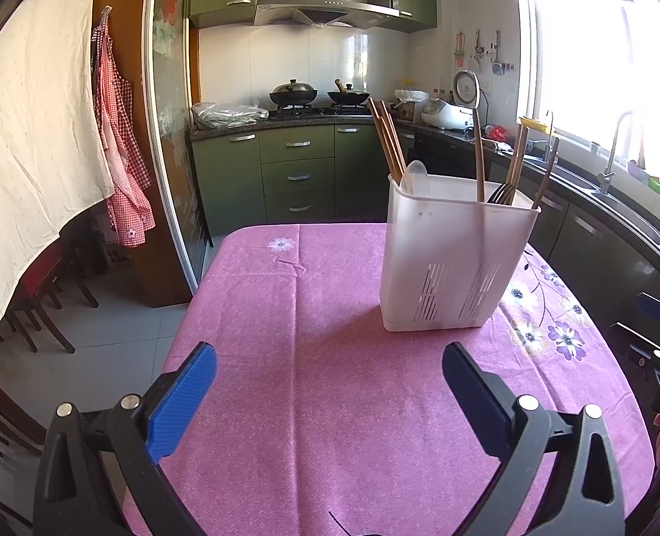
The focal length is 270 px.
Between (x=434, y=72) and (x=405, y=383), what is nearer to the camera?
(x=405, y=383)

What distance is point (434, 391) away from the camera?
0.226 meters

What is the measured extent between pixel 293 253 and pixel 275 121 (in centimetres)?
137.2

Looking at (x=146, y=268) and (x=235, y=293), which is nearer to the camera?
(x=235, y=293)

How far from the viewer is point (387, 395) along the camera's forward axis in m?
0.226

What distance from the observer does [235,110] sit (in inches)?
54.98

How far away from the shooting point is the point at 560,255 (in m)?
0.685

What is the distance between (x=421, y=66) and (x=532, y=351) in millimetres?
2353

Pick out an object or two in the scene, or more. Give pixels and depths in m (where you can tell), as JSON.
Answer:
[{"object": "checked apron", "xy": [119, 156], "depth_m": 0.722}, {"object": "pink flowered tablecloth", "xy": [331, 399], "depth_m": 0.225}, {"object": "white plastic utensil holder", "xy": [453, 263], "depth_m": 0.226}, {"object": "pale spoon", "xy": [414, 176], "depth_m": 0.228}, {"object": "white cloth", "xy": [30, 134]}]

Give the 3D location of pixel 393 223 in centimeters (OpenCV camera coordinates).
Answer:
(5.4, -3.8, 22.6)

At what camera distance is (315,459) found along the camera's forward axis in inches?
6.97

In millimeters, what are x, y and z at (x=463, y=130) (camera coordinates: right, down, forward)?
(786, -812, 1320)

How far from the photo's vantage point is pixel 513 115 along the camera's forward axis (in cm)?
117.6

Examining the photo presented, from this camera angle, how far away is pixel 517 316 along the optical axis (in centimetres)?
29.6

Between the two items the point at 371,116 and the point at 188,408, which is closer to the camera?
the point at 188,408

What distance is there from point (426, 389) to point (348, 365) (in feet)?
0.266

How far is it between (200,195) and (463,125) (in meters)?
1.707

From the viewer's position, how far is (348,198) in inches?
73.23
